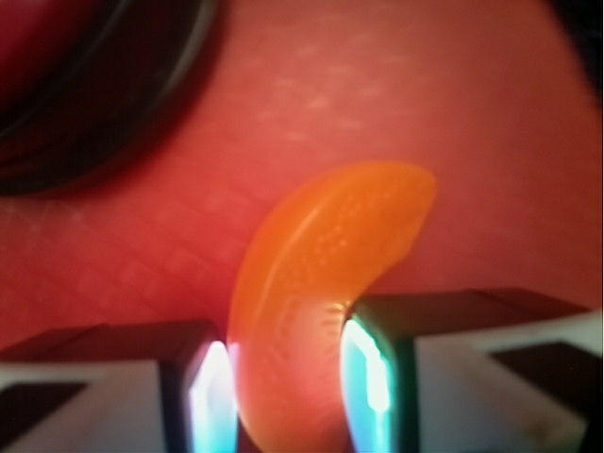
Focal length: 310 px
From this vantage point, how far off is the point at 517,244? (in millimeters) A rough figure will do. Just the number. 66
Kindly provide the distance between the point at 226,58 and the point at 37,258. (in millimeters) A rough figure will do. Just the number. 63
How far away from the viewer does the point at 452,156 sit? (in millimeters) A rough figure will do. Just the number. 66
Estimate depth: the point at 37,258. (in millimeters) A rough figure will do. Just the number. 69
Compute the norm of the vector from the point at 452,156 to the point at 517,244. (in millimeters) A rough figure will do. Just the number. 25
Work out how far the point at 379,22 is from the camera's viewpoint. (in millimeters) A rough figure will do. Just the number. 65
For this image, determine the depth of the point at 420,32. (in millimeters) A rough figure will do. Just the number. 65
